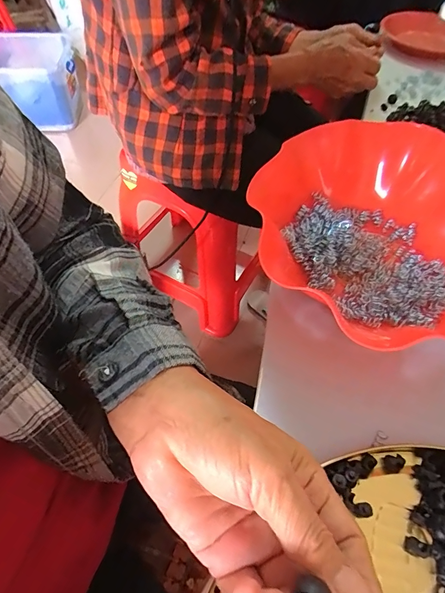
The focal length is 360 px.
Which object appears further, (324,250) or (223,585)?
(324,250)

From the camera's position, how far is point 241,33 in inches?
24.59

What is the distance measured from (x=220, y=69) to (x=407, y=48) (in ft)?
1.48

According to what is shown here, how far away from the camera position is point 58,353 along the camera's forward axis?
238 millimetres

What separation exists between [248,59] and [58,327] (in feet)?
1.72

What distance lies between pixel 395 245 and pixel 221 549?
0.29 metres

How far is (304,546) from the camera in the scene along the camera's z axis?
0.487 feet

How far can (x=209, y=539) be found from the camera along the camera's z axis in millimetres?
177

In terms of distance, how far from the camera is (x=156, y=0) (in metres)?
0.49

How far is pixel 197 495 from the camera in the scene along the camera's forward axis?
0.582 feet

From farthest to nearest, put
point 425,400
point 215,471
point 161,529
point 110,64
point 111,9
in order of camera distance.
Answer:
point 110,64, point 111,9, point 161,529, point 425,400, point 215,471

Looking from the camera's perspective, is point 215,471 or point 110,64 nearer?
point 215,471

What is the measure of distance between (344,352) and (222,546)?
170mm

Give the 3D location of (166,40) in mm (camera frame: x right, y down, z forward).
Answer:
(-79, -364, 522)

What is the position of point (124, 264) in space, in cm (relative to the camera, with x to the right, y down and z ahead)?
(-7.7, -2.5, 28.5)

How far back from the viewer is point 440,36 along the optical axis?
79.9cm

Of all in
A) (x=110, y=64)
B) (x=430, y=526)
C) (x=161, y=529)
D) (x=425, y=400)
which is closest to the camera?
(x=430, y=526)

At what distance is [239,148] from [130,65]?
222 millimetres

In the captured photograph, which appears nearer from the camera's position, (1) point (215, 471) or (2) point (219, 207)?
(1) point (215, 471)

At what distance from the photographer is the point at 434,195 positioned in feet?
1.11

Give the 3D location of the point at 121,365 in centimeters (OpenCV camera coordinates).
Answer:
(-5.7, 3.9, 20.2)

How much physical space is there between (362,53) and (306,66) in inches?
4.40

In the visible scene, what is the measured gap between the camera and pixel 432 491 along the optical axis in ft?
0.75
